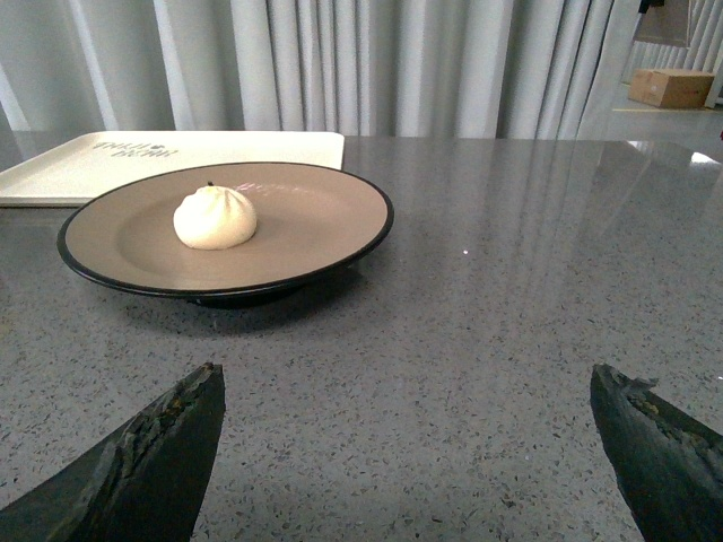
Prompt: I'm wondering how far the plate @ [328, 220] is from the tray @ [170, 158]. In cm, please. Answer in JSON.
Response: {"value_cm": 33.7}

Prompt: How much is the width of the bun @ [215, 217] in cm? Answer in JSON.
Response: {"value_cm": 5.7}

